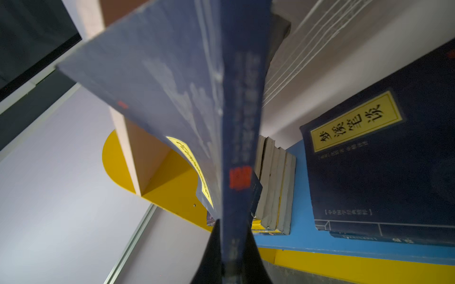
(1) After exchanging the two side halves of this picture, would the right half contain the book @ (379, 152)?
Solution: no
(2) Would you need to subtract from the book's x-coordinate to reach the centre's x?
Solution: yes
